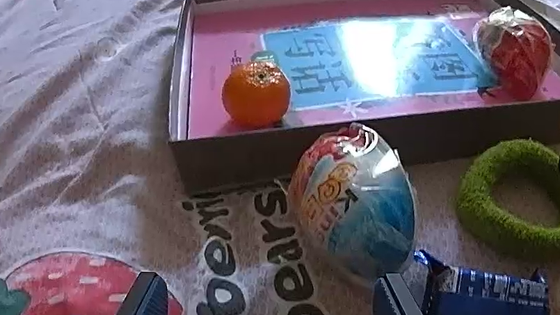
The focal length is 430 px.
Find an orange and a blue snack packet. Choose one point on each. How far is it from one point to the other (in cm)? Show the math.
Orange: at (255, 90), depth: about 24.0 cm
Blue snack packet: at (495, 313), depth: about 14.4 cm
Offset across the image: about 13.9 cm
Depth offset = 24.0 - 14.4 = 9.6 cm
Straight-line distance = sqrt(offset across the image^2 + depth offset^2) = sqrt(13.9^2 + 9.6^2) = 16.9 cm
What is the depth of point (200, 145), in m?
0.211
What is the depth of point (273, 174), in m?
0.229
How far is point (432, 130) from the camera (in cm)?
21.9
